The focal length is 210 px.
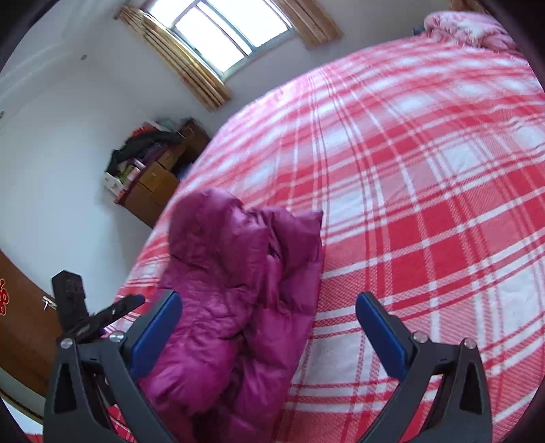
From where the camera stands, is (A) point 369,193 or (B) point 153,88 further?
(B) point 153,88

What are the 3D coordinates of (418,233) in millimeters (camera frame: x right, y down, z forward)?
(131, 2, 145)

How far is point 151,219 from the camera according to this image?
6.442 feet

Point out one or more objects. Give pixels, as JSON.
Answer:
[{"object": "pink quilt", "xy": [470, 27]}]

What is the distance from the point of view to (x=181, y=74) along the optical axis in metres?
1.615

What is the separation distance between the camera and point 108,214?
1.722m

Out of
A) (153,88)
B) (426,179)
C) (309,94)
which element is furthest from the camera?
(153,88)

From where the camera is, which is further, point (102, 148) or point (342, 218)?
point (102, 148)

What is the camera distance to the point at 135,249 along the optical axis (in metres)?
1.933

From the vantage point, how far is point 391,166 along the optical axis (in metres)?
0.199

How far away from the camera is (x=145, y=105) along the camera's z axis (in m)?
2.054

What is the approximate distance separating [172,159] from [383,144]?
6.817 feet

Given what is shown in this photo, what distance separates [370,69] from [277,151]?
0.412 meters

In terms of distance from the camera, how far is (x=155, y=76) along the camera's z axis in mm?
1709

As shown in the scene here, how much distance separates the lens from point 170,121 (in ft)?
7.203

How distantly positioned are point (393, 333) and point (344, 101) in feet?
1.438

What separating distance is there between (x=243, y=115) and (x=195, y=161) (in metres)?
1.398

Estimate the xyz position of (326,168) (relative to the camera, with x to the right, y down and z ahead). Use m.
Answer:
(0.080, -0.086, 0.265)
